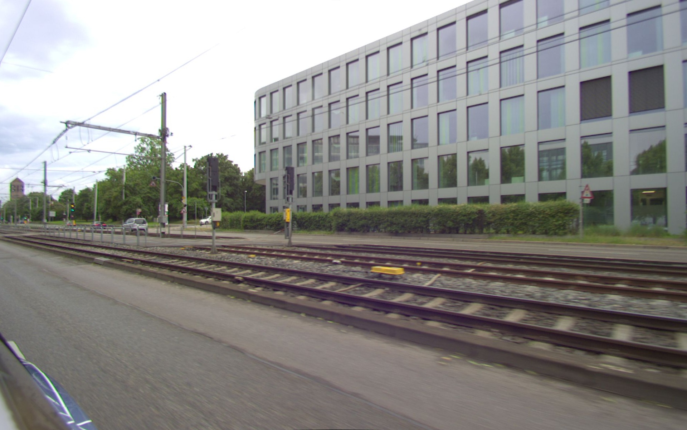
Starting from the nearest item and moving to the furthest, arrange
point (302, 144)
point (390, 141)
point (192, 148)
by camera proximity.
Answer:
point (192, 148) < point (390, 141) < point (302, 144)

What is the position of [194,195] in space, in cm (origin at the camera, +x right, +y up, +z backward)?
(-3071, 385, -7636)

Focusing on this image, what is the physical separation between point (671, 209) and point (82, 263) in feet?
96.1

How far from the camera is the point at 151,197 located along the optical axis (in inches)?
2754

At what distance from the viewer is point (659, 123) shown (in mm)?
20789

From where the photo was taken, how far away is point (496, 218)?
21.3 meters

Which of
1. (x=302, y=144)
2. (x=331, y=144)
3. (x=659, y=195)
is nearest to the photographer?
(x=659, y=195)

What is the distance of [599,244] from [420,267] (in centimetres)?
1154

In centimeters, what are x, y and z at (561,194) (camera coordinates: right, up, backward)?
(1494, 126, -2392)

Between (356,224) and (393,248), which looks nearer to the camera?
(393,248)

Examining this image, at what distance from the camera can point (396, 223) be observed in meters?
24.7

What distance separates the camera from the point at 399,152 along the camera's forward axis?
106ft

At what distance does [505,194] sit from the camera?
86.3ft

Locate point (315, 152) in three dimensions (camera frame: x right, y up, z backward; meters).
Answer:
(-2.58, 6.85, -40.77)

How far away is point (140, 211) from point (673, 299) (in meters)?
71.4

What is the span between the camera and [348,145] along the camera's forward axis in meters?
36.7

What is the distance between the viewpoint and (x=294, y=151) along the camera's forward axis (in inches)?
1645

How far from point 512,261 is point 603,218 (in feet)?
53.7

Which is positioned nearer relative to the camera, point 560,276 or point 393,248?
point 560,276

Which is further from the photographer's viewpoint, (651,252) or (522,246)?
(522,246)

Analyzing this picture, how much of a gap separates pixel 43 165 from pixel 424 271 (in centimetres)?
7322

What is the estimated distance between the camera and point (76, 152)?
2252cm

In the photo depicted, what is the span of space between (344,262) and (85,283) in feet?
21.7
